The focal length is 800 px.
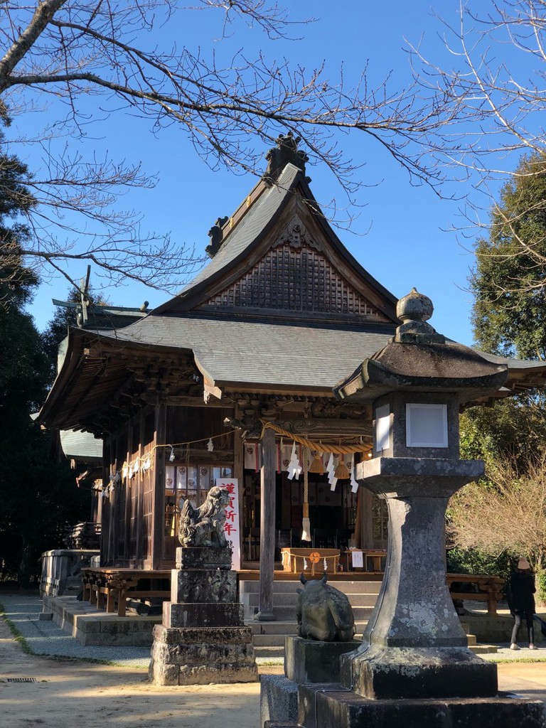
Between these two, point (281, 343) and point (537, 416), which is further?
point (537, 416)

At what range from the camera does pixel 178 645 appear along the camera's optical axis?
8.81m

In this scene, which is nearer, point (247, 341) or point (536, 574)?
point (247, 341)

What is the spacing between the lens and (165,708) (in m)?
7.50

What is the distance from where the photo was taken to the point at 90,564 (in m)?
21.8

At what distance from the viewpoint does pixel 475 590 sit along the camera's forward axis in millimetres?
20469

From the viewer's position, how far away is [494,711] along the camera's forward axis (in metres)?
4.59

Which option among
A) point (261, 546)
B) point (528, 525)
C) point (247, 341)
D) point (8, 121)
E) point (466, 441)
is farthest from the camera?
point (466, 441)

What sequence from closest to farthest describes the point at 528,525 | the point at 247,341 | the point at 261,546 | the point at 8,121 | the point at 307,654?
the point at 307,654
the point at 8,121
the point at 261,546
the point at 247,341
the point at 528,525

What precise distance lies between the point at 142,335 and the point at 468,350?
28.1 feet

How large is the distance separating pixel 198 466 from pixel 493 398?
539cm

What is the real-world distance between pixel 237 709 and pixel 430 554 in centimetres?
343

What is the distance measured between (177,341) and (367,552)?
5.10m

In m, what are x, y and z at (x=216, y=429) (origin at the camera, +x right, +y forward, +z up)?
(-1.01, 14.36, -1.18)

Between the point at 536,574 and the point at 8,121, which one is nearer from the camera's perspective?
the point at 8,121

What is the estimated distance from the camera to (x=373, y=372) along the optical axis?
508 cm

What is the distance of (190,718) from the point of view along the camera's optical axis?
7047 millimetres

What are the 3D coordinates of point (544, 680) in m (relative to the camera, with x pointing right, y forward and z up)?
(3.13, 9.27, -3.65)

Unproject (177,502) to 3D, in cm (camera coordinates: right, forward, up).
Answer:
(-166, 1396, -241)

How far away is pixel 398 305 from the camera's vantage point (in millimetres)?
5688

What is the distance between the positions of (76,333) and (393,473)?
26.4ft

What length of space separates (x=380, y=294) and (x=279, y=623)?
299 inches

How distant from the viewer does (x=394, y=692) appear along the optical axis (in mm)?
4645
